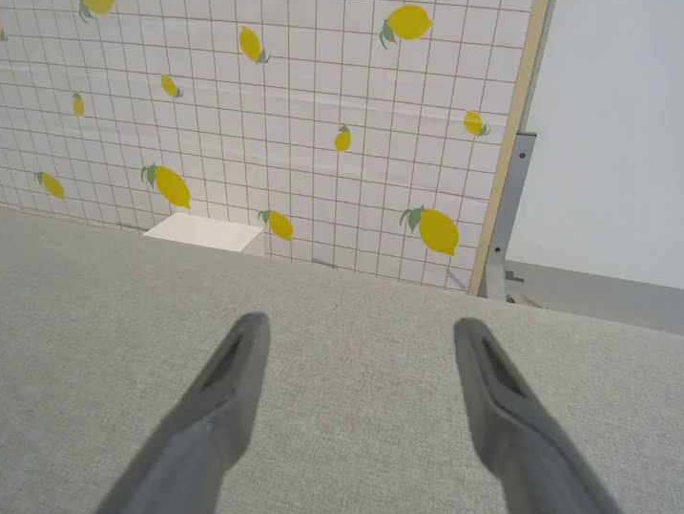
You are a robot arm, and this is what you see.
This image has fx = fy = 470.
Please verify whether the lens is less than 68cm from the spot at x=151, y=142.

No

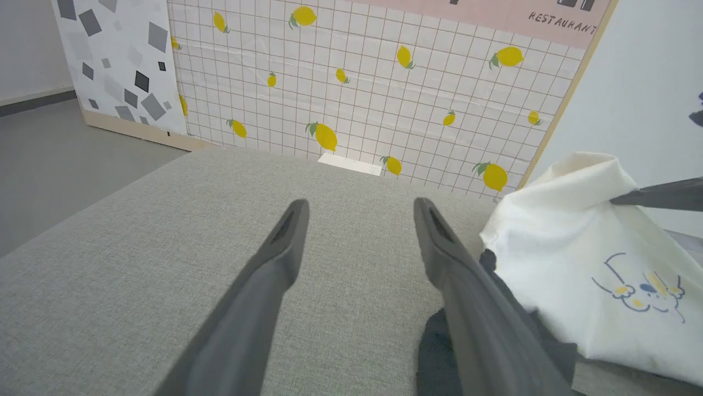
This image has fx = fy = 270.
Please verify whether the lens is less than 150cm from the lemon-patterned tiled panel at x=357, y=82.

Yes

